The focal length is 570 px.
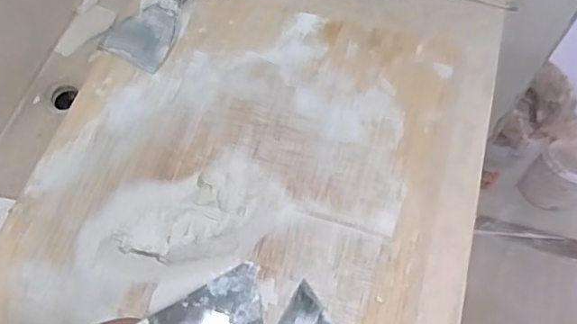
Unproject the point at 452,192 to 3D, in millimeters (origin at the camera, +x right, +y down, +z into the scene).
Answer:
(189, 35, 684)

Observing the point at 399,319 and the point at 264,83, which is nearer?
the point at 399,319

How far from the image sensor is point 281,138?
27.25 inches

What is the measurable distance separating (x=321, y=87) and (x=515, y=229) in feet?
3.405

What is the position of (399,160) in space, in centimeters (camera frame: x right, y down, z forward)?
(12.9, -0.2, 68.1)

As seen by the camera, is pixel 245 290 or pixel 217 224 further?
pixel 217 224

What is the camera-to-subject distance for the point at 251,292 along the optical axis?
1.282ft

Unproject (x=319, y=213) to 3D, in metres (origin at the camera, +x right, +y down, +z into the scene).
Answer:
(0.034, 0.058, 0.649)

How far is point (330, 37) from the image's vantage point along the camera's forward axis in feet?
2.505

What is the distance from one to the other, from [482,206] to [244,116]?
3.276 ft

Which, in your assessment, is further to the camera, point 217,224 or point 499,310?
point 499,310

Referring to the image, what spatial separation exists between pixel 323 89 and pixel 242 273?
0.380 m

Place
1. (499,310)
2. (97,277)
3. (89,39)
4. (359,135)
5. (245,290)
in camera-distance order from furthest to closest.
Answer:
(499,310) → (89,39) → (359,135) → (97,277) → (245,290)

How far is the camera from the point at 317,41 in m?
0.760

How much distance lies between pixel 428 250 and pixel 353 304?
0.357ft

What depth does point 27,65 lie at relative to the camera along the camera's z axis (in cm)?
72.3

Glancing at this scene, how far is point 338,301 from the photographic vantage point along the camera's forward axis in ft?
1.974

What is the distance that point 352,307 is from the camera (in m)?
0.600

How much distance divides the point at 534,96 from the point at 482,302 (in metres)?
0.508

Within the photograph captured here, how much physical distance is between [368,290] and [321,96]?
24.6 cm

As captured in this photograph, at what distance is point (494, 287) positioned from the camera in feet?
4.776

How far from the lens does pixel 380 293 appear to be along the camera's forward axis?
0.610m

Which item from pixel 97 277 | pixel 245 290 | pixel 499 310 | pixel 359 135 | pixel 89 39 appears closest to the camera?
pixel 245 290
